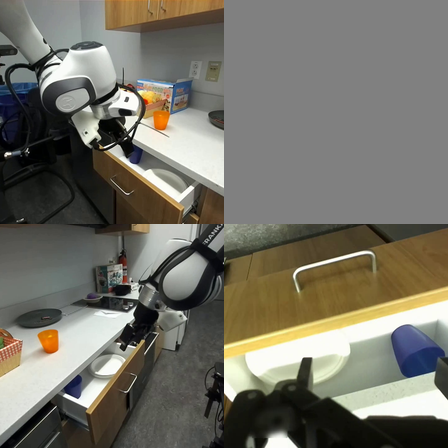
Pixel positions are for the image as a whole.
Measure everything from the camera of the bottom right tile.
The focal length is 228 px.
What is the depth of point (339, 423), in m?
0.09
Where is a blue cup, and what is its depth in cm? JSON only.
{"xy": [414, 351], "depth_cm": 33.4}
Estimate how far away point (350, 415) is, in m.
0.09
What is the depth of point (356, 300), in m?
0.25
